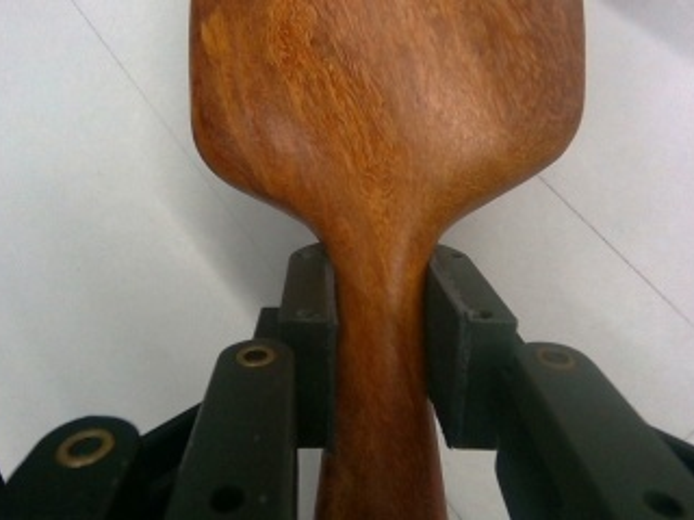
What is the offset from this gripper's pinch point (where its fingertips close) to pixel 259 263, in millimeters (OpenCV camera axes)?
(-36, -5, 50)

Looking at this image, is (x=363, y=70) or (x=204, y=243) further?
(x=204, y=243)

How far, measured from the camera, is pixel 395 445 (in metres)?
0.081

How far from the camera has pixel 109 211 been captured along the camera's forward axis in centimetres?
17.2

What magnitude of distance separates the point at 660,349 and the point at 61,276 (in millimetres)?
201

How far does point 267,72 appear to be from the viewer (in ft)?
0.276

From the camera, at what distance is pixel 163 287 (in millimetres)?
162

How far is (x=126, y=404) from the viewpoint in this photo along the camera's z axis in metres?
0.152

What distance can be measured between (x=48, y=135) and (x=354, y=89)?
15.8 cm

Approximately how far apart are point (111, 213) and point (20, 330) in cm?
5.1

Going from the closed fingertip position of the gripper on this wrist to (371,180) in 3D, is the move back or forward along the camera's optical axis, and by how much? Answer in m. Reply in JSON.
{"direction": "back", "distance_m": 0.028}

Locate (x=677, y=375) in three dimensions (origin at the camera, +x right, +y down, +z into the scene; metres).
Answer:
(0.099, 0.035, 0.144)

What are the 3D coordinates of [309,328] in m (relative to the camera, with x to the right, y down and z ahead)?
(-0.006, 0.010, 0.072)

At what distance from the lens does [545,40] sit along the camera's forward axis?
84mm

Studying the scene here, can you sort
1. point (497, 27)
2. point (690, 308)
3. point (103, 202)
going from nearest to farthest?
1. point (497, 27)
2. point (690, 308)
3. point (103, 202)

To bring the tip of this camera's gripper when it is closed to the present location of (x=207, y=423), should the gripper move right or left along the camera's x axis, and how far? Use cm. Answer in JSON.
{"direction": "left", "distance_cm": 2.2}

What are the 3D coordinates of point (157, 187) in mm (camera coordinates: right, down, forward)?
(-71, -27, 174)

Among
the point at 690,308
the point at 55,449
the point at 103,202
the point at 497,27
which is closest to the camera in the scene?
the point at 55,449

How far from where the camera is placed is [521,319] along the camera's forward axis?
0.498ft

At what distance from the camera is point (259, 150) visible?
8.5cm

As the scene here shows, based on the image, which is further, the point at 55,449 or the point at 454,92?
the point at 454,92

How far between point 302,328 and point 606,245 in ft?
0.415

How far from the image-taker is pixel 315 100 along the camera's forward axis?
0.277 ft

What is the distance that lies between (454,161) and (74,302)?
5.63 inches

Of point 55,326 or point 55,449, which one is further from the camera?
point 55,326

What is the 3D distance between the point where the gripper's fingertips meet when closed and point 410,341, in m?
0.028

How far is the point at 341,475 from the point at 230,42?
0.256ft
